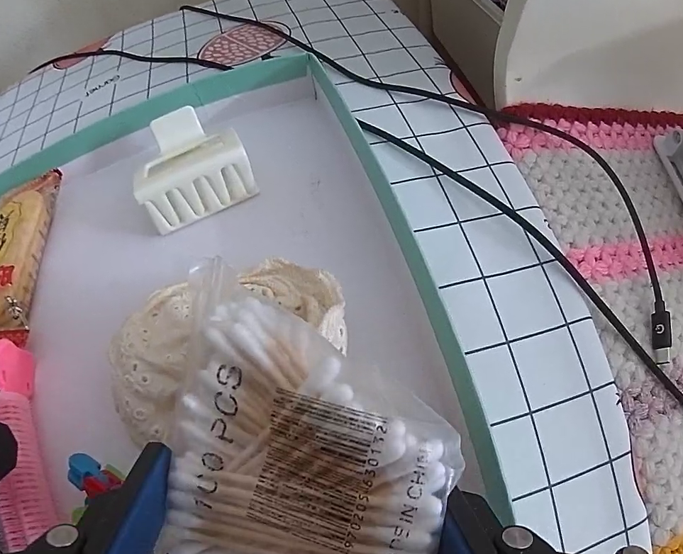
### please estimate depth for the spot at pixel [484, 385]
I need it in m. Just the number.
0.152

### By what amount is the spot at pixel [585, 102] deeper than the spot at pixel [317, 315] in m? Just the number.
0.076

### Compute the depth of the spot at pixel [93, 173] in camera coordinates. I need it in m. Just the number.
0.214

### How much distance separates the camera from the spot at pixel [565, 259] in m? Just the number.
0.170

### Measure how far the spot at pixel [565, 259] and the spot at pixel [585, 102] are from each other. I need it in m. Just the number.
0.122

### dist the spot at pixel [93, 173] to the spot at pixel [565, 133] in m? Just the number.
0.262

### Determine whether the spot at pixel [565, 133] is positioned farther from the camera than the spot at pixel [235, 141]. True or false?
true

